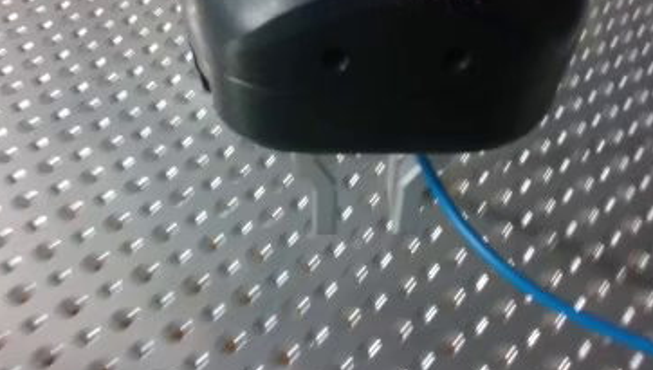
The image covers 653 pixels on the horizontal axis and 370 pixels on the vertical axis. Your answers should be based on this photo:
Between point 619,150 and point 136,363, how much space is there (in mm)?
248

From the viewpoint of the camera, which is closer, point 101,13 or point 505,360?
point 505,360

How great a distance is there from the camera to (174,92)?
0.911 feet

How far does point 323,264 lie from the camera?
223 millimetres

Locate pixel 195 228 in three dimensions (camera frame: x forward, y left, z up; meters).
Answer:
(0.229, 0.055, -0.018)

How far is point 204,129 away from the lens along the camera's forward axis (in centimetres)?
26.5

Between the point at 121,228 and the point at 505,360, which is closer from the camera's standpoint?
the point at 505,360

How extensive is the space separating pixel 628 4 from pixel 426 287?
0.916 feet

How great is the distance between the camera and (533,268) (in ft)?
0.761

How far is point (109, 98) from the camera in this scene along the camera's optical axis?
0.889 feet

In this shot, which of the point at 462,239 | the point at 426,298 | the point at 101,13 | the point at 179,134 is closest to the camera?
the point at 426,298

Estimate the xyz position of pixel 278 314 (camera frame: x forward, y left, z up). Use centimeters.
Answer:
(20.7, 1.8, -4.9)

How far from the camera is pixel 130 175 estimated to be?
243 mm

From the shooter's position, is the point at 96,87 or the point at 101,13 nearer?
the point at 96,87

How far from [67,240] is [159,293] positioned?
0.149ft

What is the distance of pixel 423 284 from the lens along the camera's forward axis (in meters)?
0.222

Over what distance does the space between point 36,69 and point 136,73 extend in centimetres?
4.8

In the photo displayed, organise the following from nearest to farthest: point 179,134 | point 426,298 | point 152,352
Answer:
point 152,352 → point 426,298 → point 179,134

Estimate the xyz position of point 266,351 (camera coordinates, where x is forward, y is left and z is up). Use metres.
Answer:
(0.198, 0.022, -0.060)

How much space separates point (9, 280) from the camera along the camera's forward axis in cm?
20.6

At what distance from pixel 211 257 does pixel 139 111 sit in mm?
92

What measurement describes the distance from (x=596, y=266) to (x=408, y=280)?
8.3cm

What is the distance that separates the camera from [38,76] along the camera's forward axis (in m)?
0.273
